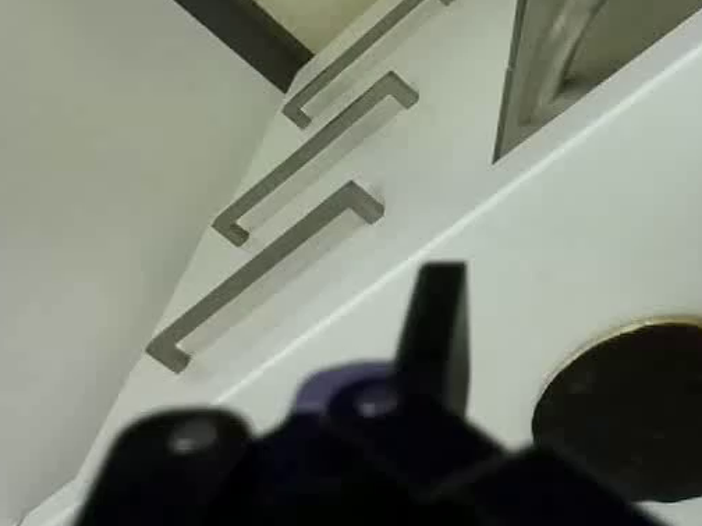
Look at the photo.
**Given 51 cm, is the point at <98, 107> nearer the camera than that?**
no

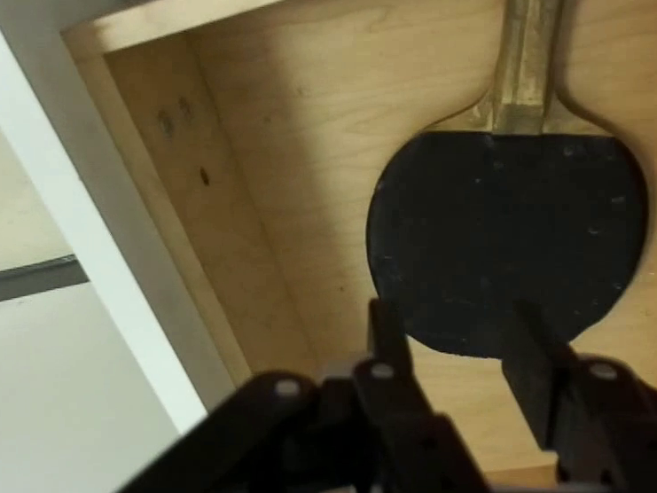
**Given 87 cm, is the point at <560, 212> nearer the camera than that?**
yes

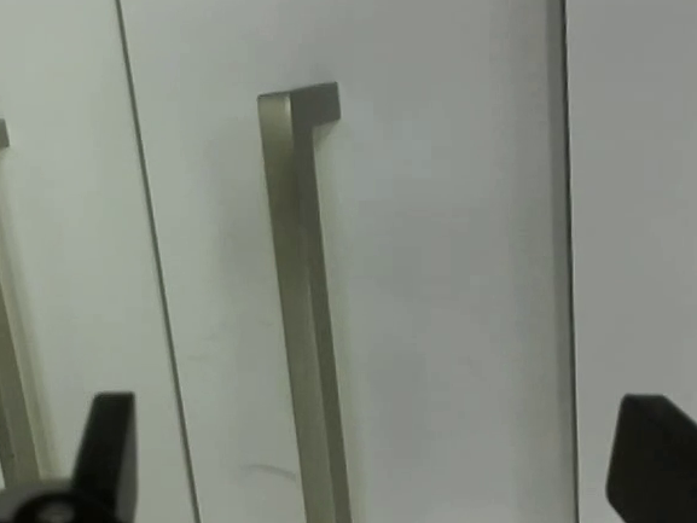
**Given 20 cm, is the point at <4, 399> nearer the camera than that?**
no

